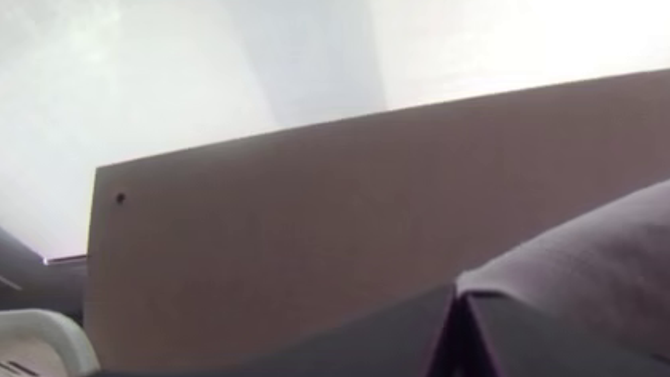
In terms of distance from the camera, by what margin does the point at [270, 75] exceed the point at [99, 248]? ~14.9 centimetres.
How much distance separates the camera from the point at [198, 294]? ~29.7 centimetres.
How distant is the point at [327, 53] from the point at [58, 5]? ~23.5 centimetres.
